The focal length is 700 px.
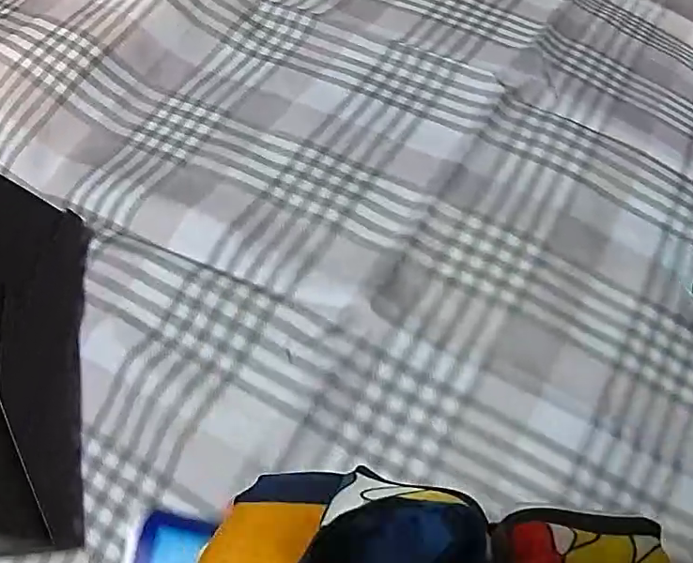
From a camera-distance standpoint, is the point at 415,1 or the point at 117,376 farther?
the point at 415,1

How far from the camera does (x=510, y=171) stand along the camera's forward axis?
35.8cm

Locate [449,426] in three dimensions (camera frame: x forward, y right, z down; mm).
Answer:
(281, 42, 59)

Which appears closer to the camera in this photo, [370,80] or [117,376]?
[117,376]

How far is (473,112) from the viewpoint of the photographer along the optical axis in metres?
0.382

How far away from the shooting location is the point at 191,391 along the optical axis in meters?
0.286

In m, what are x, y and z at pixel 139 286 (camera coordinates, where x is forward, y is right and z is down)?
(0.316, -0.096, 0.000)

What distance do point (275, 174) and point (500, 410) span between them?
16.6cm

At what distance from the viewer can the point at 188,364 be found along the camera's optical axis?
29.5 cm

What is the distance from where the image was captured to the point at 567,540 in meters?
0.112

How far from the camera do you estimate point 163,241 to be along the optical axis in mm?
331

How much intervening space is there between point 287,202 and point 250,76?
107mm

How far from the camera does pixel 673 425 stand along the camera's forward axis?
0.282m

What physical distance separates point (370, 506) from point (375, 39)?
35.5cm

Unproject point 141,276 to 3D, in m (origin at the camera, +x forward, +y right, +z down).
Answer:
(0.318, -0.095, -0.005)

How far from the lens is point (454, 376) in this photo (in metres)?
0.292

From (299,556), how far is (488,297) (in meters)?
0.219

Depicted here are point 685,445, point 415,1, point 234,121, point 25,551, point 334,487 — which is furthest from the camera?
point 415,1

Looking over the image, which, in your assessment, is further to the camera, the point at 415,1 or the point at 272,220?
the point at 415,1

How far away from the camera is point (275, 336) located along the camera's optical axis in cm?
30.0

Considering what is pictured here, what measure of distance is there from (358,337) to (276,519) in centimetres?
18.1

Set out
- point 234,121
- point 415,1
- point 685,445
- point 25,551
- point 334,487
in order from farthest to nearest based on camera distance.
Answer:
point 415,1, point 234,121, point 685,445, point 25,551, point 334,487

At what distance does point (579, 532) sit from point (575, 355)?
0.196 metres
